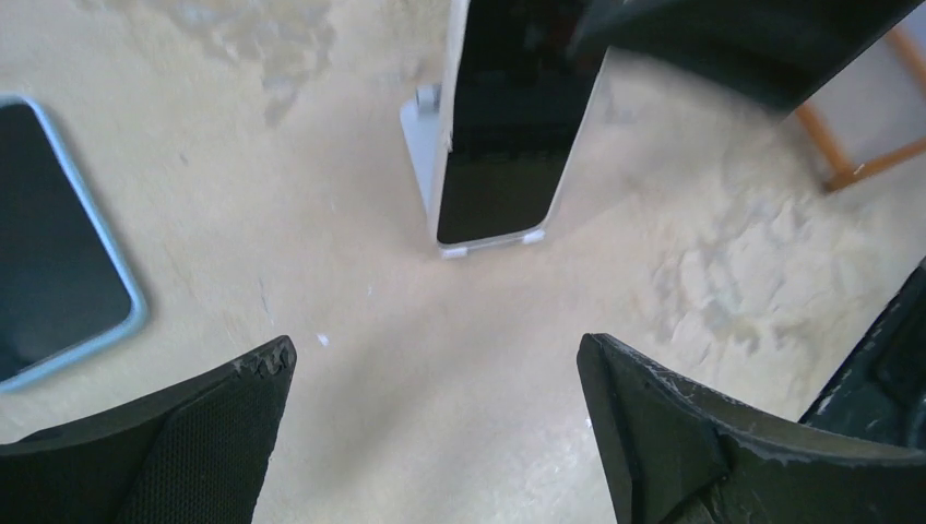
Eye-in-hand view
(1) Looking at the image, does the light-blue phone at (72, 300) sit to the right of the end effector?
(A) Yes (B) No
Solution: B
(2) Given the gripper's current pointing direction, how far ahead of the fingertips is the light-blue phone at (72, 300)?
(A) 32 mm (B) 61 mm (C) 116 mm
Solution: B
